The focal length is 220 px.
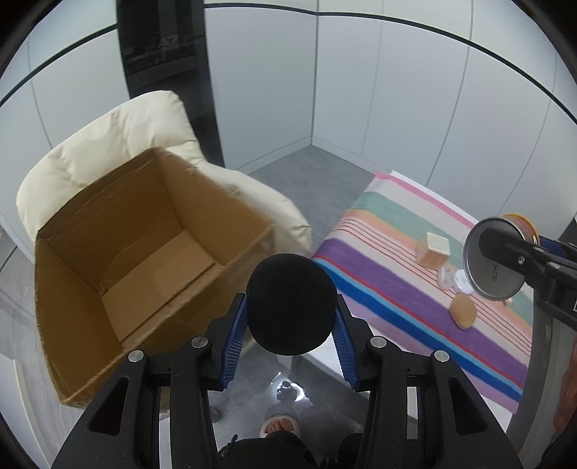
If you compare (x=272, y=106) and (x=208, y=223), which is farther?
(x=272, y=106)

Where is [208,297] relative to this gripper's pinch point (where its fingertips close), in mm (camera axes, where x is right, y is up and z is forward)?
(-63, -8, 37)

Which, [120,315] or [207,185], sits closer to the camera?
[207,185]

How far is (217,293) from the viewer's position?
17.6 centimetres

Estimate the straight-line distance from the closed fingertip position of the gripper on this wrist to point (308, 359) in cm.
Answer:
21.6

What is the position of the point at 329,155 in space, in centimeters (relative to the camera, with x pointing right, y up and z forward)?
(30.2, 63.0, 148.2)

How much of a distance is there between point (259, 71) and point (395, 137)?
0.84 meters

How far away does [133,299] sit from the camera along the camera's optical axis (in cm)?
35.7

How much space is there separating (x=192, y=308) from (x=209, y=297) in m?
0.02

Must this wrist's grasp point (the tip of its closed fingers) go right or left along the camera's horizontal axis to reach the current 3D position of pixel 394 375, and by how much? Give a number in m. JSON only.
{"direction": "right", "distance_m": 0.035}

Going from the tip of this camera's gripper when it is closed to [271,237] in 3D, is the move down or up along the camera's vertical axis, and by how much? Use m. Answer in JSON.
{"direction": "up", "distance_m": 0.041}

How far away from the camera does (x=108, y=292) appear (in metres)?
0.36

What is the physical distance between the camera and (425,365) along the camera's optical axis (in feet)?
0.20

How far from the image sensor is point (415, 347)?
27.7 centimetres

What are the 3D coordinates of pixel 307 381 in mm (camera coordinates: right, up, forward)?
(67, -457, 630)

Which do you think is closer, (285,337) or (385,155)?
(285,337)

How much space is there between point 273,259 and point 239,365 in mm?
701

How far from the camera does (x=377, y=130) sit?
3.712 feet

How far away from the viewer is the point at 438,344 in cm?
27.5

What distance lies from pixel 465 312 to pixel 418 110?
3.521 feet

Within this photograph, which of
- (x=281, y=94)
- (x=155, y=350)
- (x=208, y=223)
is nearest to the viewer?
(x=155, y=350)

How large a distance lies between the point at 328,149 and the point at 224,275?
61.26 inches

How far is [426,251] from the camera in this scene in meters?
0.34

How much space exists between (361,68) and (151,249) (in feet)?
4.40

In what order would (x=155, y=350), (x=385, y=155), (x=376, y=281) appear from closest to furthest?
(x=155, y=350) → (x=376, y=281) → (x=385, y=155)

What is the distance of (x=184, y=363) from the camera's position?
0.06 metres

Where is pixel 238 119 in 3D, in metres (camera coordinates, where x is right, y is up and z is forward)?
(-0.254, 0.660, 1.024)
